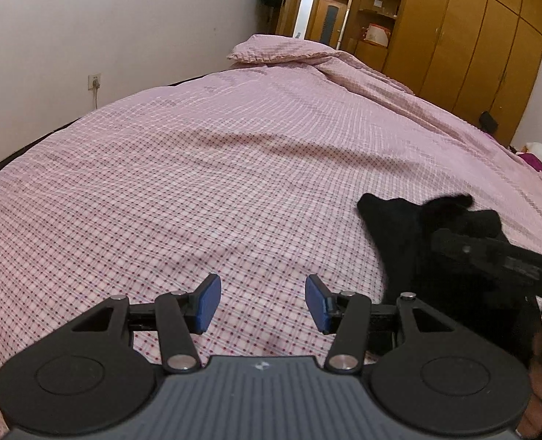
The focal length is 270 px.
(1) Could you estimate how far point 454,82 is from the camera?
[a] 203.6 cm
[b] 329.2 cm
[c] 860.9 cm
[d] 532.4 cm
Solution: a
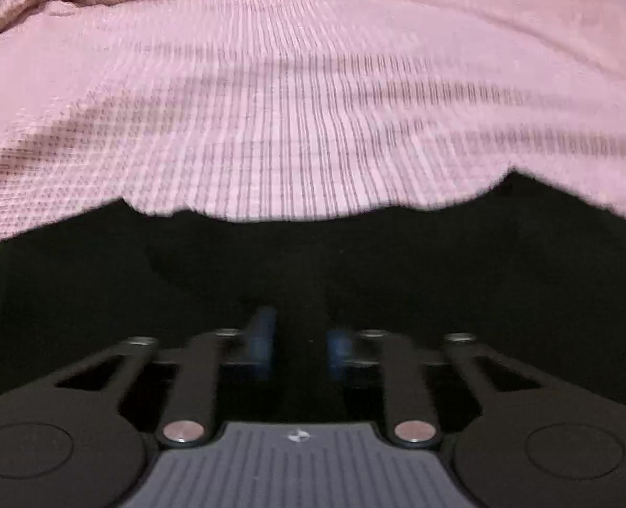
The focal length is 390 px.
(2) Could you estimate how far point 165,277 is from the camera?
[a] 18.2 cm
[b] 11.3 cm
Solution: a
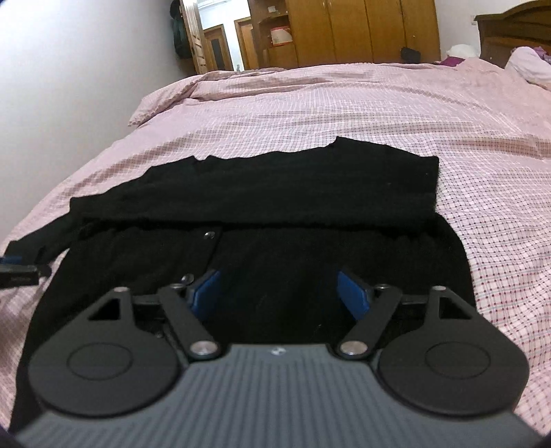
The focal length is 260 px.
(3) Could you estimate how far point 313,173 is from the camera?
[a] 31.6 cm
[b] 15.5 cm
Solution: a
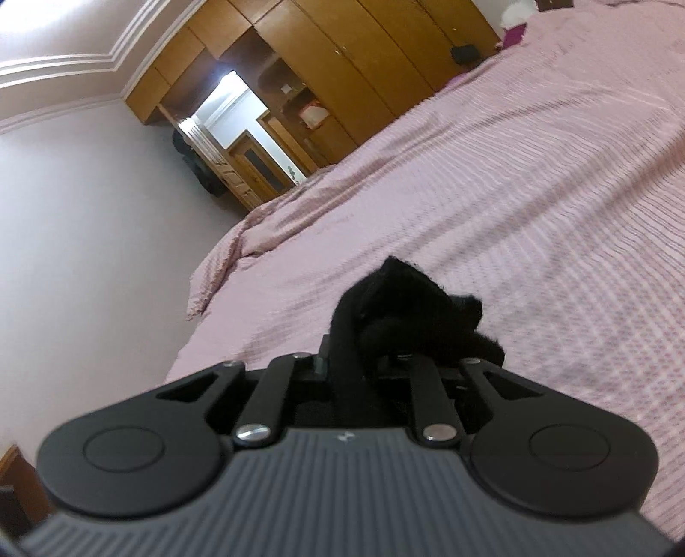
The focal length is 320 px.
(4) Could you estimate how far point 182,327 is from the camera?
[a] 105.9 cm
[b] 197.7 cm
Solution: b
